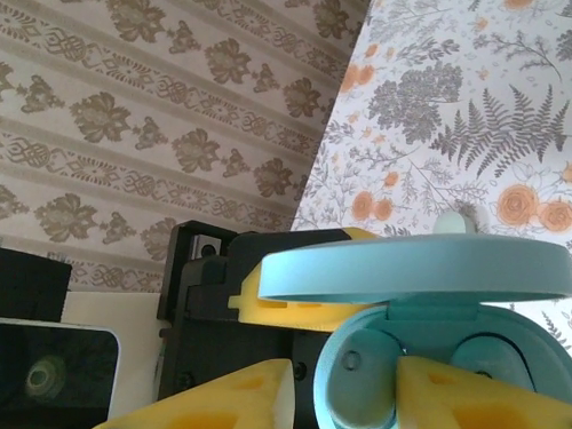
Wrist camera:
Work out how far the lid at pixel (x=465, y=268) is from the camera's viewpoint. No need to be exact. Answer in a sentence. The lid appears at a camera distance of 6cm.
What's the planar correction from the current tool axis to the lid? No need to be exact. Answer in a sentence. Pointing the fingers straight at the lid calls for a shift of 2cm right and 4cm up.
